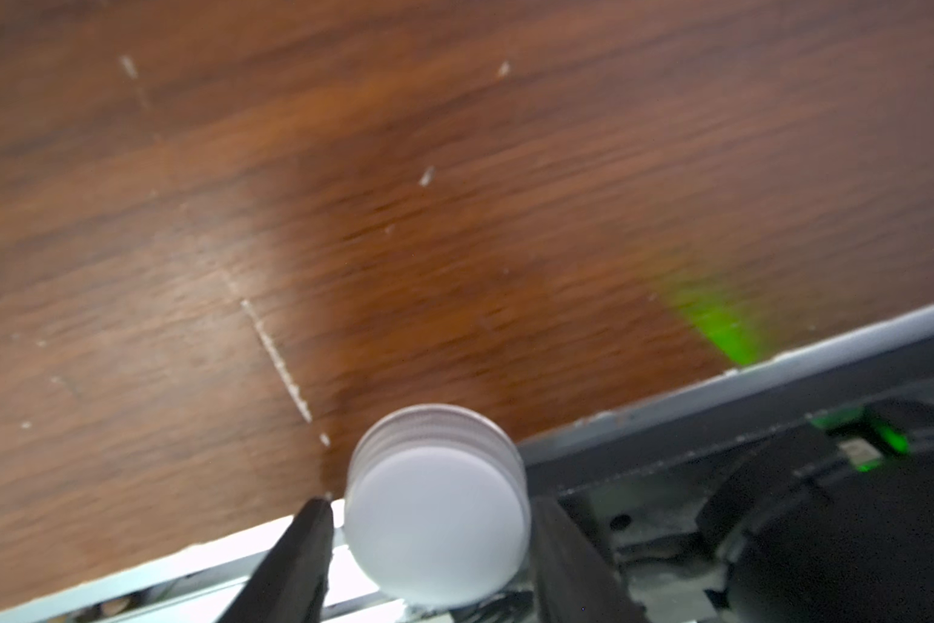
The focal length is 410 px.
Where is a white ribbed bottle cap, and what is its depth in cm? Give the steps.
Location: (435, 499)
Endpoints: (345, 500), (529, 510)
Size in pixels = √((529 - 345)² + (510 - 500)²) = 184 px
Physical size ≈ 3.7 cm
Distance from the camera = focal length · physical size / size in pixels = 410 · 3.7 / 184 = 8.2 cm
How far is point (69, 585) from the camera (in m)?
0.113
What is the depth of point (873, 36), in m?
0.072
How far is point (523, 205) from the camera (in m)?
0.079
